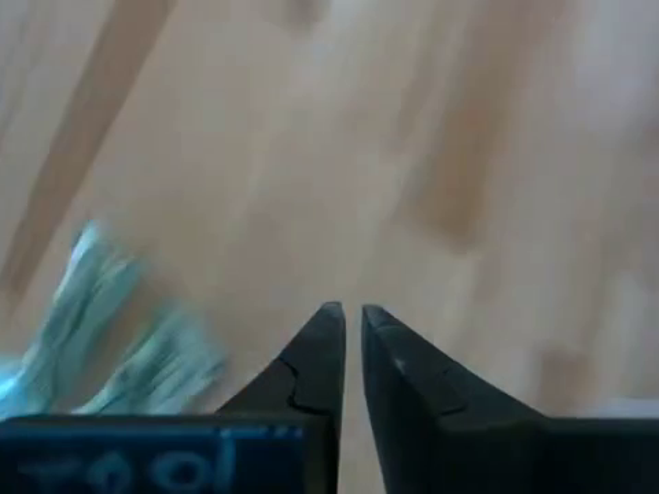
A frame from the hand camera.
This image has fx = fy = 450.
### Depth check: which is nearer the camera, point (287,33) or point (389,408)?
point (389,408)

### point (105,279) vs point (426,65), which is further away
point (426,65)

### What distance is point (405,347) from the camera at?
about 8.2 cm

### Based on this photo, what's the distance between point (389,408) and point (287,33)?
about 12.8 cm

